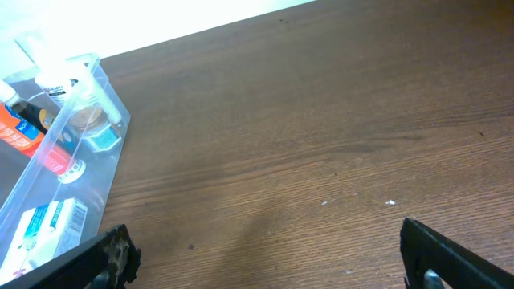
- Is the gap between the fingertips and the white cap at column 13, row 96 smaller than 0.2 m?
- No
